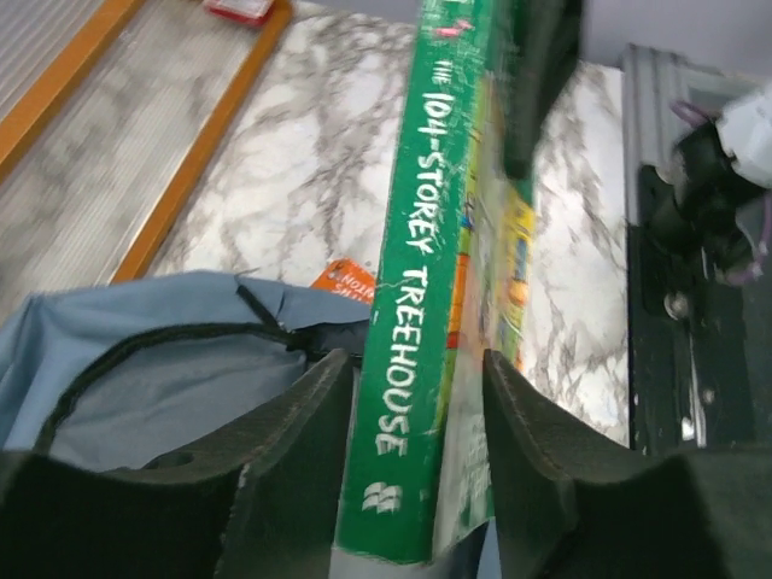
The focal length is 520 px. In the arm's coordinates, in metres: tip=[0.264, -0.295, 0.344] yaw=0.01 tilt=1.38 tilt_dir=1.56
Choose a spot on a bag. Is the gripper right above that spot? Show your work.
Bag: pixel (129, 387)
Where the gripper would land: (416, 361)
Gap right in the image: about -0.186 m
Gap up in the image: about 0.066 m (measured in the arm's xy plane; from this camera angle, the point appears below the landing spot)
Image right, in the arm's axes = (cos(yaw), sin(yaw)) = (cos(0.01), sin(0.01)) = (1.000, 0.010)
Image up, in the arm's axes = (-sin(yaw), cos(yaw)) = (-0.010, 1.000)
Move = gap right * image right + gap up * image up = -0.186 * (1.000, 0.010) + 0.066 * (-0.010, 1.000) = (-0.187, 0.064) m
Goal = tip + move = (0.264, -0.295) + (-0.187, 0.064) = (0.077, -0.231) m
Distance to move = sqrt((-0.187)^2 + 0.064^2) = 0.198 m
Lined up (within 0.02 m)? 0.198 >= 0.02, so no
